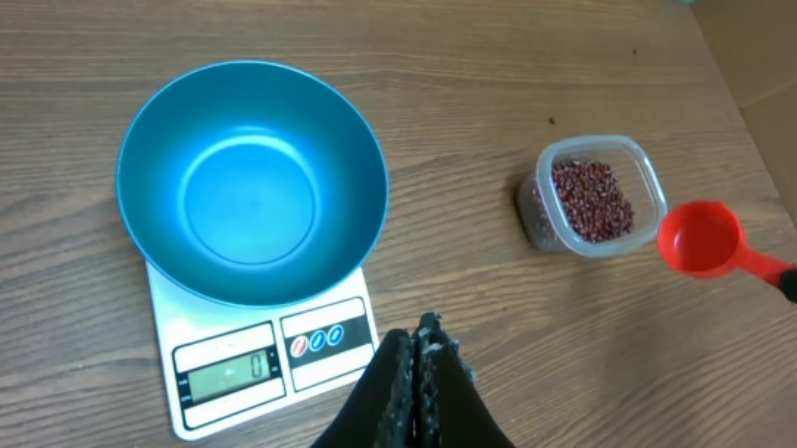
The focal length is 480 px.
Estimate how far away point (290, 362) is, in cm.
35.2
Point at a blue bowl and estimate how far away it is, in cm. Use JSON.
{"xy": [253, 181], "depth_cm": 36.3}
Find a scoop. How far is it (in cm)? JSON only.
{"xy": [705, 248], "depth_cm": 39.7}
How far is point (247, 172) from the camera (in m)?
0.363
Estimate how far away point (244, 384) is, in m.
0.334
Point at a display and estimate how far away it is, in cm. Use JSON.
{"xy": [231, 375], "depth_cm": 33.1}
